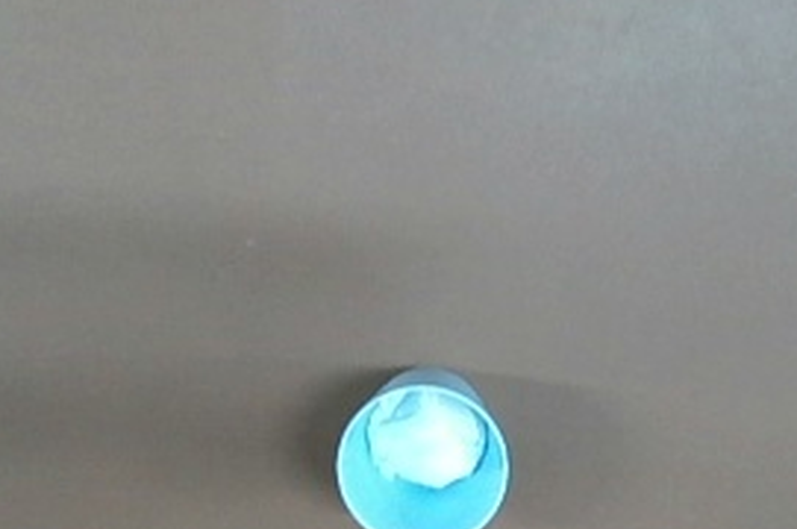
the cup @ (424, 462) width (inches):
3.3
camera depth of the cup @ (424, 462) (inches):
22.5
